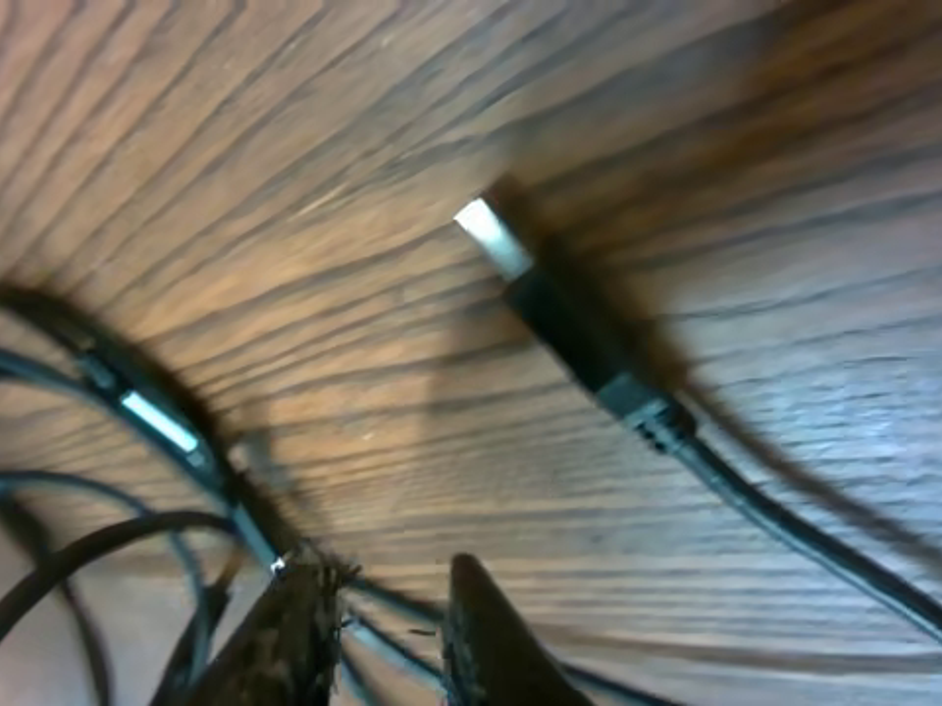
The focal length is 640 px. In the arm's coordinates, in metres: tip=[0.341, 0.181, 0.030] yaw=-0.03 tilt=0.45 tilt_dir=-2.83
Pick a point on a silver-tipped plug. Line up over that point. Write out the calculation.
Silver-tipped plug: at (550, 304)
Where the gripper would land: (481, 429)
Error right in the image: about 0.011 m
Error up in the image: about 0.034 m
Image right, in the arm's axes = (cos(yaw), sin(yaw)) = (cos(-0.03), sin(-0.03)) = (1.000, -0.030)
Image up, in the arm's axes = (-sin(yaw), cos(yaw)) = (0.030, 1.000)
Move = error right * image right + error up * image up = 0.011 * (1.000, -0.030) + 0.034 * (0.030, 1.000) = (0.012, 0.034) m
Target = tip + move = (0.341, 0.181) + (0.012, 0.034) = (0.353, 0.215) m
Distance to move = sqrt(0.012^2 + 0.034^2) = 0.036 m
Lined up before moving (within 0.02 m)? 0.036 >= 0.02, so no
